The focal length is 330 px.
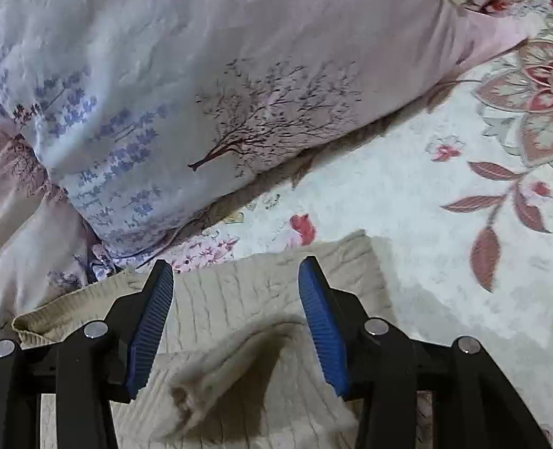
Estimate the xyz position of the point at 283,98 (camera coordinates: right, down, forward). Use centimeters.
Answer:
(0.6, -8.7, 21.5)

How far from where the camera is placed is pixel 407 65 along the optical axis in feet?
0.71

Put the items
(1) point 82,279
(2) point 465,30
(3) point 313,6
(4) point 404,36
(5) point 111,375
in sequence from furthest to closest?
(1) point 82,279 > (2) point 465,30 > (4) point 404,36 > (3) point 313,6 > (5) point 111,375

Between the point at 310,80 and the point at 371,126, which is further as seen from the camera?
the point at 371,126

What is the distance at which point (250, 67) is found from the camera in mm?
196

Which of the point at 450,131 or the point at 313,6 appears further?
the point at 450,131

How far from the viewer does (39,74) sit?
0.18 m

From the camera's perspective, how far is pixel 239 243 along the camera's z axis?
0.856 ft

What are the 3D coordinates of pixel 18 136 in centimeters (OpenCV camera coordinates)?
(-25.5, -8.1, 24.1)

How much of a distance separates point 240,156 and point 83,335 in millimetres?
199

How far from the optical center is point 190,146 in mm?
232

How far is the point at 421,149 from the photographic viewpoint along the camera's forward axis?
0.22m

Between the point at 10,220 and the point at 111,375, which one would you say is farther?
the point at 10,220

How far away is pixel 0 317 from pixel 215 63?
37.5cm

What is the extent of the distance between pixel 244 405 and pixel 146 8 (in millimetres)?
243

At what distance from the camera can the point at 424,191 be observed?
20.6 cm

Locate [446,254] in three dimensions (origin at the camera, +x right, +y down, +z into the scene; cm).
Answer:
(10.1, 2.0, 17.6)

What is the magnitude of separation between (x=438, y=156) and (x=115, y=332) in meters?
0.22

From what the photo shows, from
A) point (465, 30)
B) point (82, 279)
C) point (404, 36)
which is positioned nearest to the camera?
point (404, 36)

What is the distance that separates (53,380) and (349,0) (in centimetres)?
23.8

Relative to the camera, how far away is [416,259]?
0.604ft

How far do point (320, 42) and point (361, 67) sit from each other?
3.7 cm

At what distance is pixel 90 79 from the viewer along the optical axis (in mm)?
185
